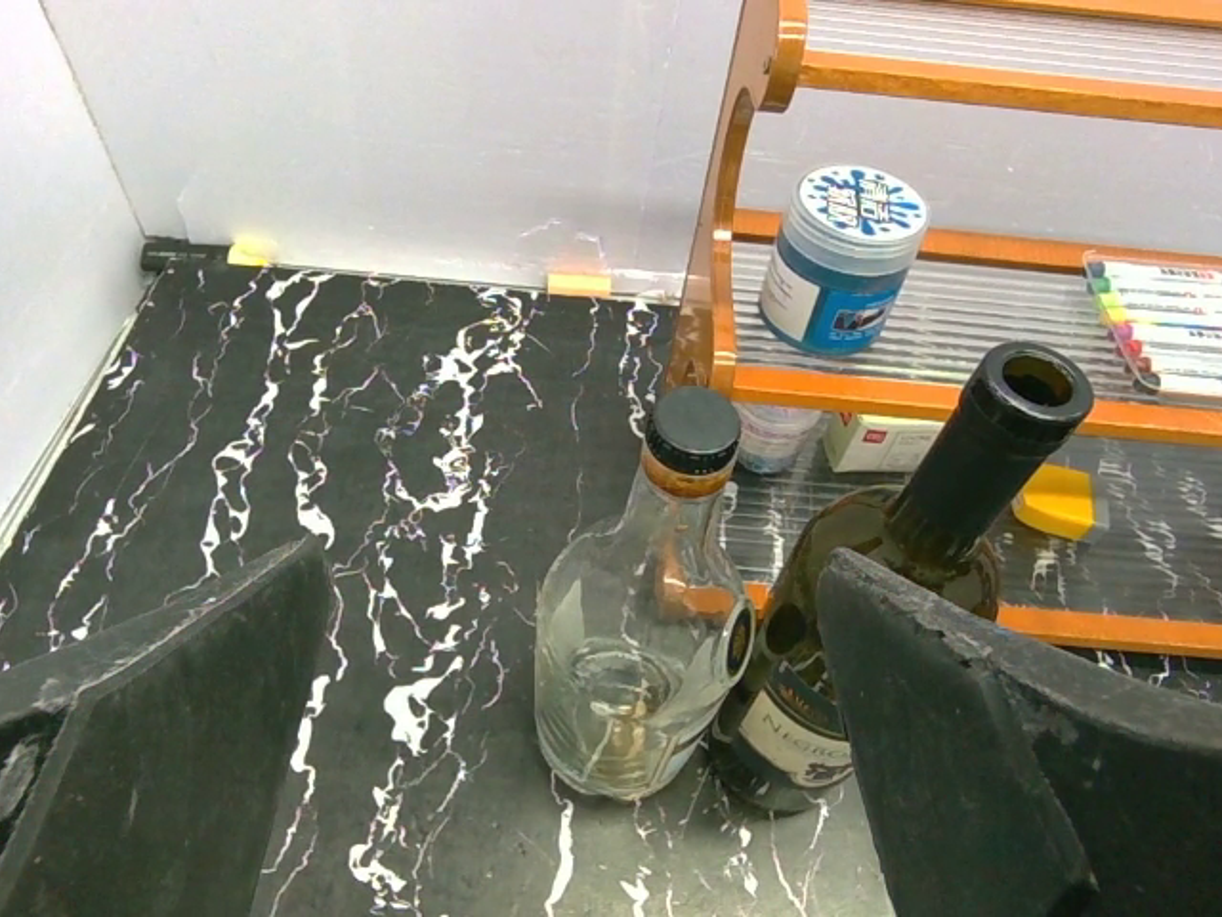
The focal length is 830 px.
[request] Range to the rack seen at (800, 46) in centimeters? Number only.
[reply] 30.3
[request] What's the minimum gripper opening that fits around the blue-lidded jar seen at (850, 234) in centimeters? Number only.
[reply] 6.1
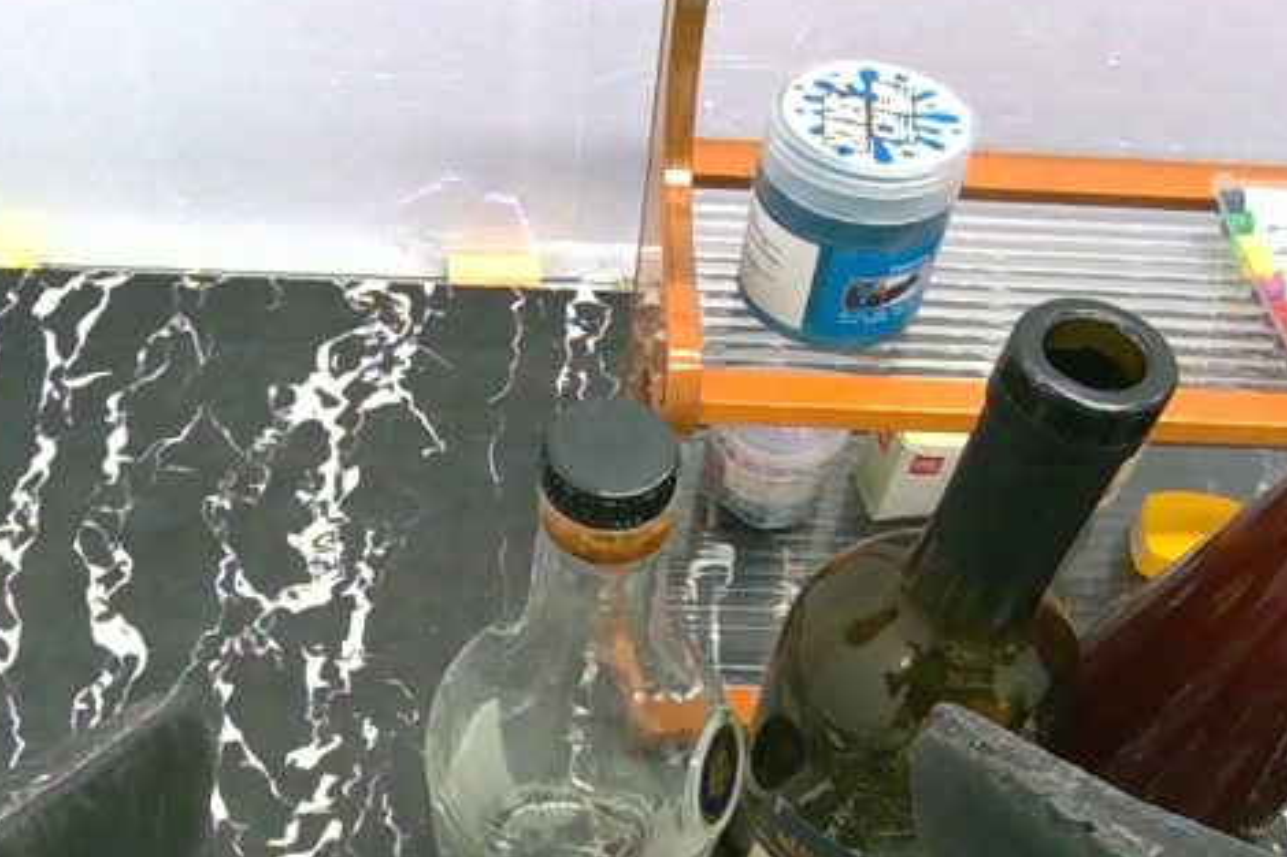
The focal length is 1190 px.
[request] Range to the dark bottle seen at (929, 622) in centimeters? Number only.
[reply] 26.4
